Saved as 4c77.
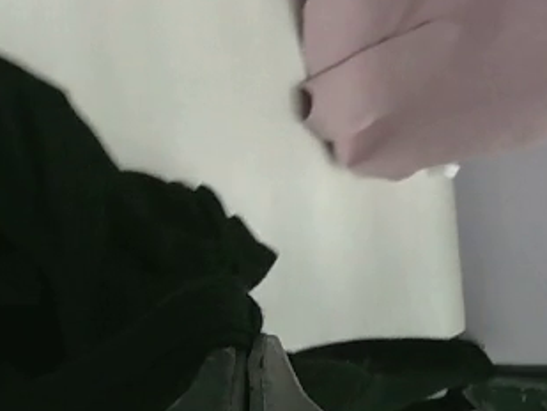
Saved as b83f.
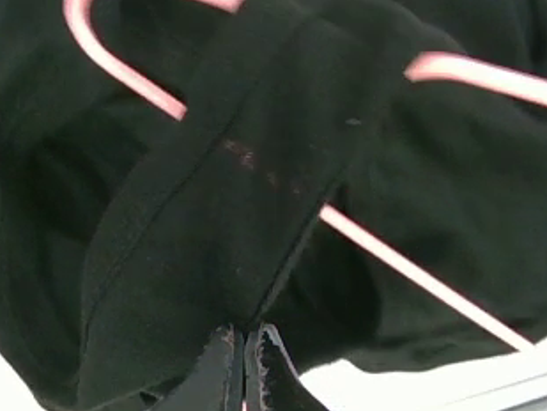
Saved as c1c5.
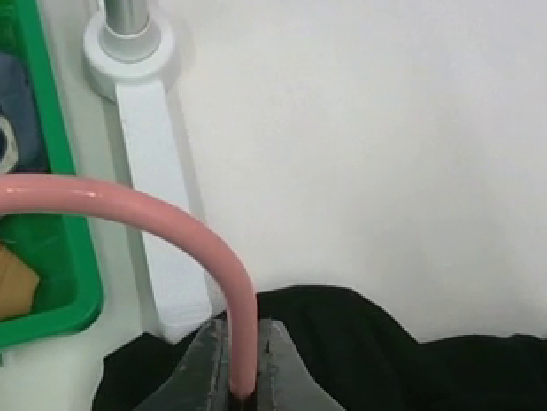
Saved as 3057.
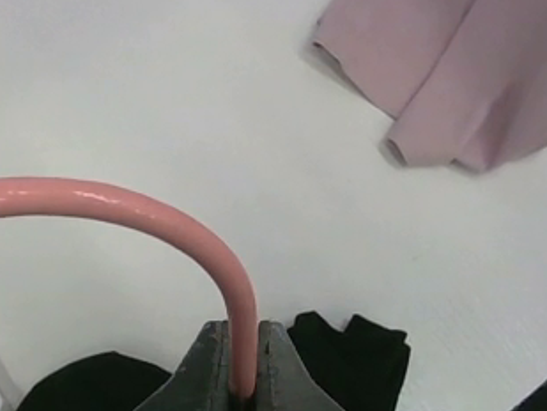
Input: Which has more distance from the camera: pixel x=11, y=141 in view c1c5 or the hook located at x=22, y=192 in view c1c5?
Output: It would be pixel x=11, y=141 in view c1c5.
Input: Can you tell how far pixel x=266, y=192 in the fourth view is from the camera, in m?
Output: Approximately 0.518 m.
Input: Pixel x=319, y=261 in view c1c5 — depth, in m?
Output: About 0.400 m from the camera.
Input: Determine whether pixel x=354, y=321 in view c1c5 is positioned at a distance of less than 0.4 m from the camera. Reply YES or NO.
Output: YES
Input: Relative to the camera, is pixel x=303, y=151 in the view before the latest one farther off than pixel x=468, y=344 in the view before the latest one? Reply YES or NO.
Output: YES
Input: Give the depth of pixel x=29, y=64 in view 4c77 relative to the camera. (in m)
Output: Estimated at 0.350 m.
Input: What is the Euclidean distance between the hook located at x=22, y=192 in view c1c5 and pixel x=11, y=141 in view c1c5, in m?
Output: Approximately 0.276 m.
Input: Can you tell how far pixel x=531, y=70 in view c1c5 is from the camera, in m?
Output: Approximately 0.464 m.
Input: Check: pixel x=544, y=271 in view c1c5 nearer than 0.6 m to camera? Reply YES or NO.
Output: YES
